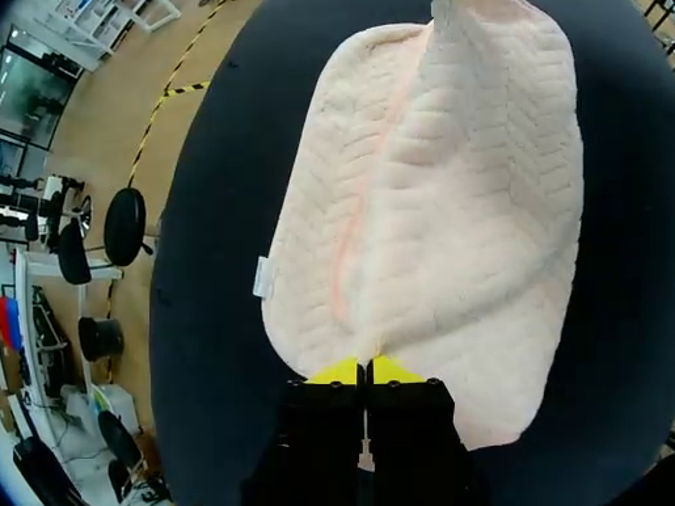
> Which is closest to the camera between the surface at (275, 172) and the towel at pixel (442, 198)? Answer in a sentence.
Of the two, the surface at (275, 172) and the towel at pixel (442, 198), the one nearest the camera is the towel at pixel (442, 198).
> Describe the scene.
A gripper with yellow tips reaches over a pale, textured cloth that is partly folded on a dark, rounded surface. Behind it is a room with a tan floor, black-and-yellow striped tape, stools and cluttered white furniture.
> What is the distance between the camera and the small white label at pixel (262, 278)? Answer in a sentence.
The estimated depth of the small white label at pixel (262, 278) from the camera is 200mm.
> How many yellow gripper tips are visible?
There are two yellow gripper tips.
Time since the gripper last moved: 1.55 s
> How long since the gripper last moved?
1.55 s
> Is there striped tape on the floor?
Yes, there is.
